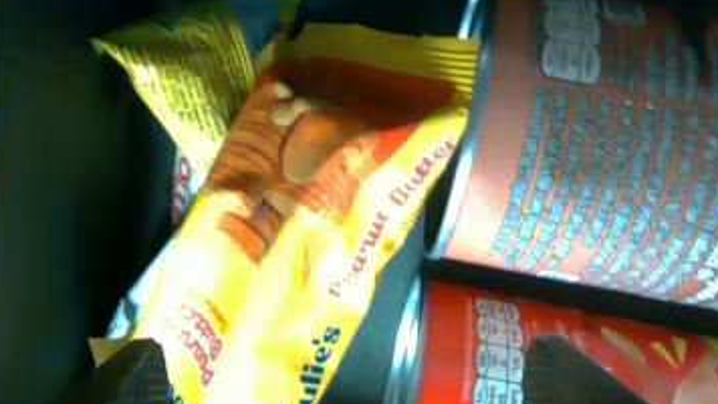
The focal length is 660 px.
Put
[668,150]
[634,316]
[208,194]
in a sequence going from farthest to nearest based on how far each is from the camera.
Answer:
[634,316]
[208,194]
[668,150]

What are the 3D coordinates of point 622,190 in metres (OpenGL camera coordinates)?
(0.049, 0.002, -0.124)

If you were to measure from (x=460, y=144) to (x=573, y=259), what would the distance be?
3.3 cm

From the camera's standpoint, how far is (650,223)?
0.126m

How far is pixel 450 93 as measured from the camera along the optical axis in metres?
0.139

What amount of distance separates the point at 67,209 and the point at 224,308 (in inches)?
1.95

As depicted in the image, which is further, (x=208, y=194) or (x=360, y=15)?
(x=360, y=15)

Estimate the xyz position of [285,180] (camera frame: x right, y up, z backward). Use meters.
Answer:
(-0.016, 0.005, -0.138)

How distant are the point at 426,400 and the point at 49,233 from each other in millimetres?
93

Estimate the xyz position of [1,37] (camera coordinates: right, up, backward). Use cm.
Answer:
(-6.6, 3.0, -11.6)

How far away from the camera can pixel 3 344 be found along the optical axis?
13.8 cm

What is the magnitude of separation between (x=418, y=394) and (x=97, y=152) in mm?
99

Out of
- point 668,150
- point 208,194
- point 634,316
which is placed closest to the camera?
point 668,150

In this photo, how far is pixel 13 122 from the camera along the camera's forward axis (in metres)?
0.126

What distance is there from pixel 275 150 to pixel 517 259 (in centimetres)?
5.5

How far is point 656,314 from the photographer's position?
0.566 ft

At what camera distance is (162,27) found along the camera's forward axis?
158 millimetres

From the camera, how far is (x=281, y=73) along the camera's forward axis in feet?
0.487

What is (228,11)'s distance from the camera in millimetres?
166

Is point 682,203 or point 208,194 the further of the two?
point 208,194

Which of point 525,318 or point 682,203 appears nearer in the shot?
point 682,203

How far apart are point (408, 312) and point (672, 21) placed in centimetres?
9.1

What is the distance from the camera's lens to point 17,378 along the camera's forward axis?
14.7 centimetres
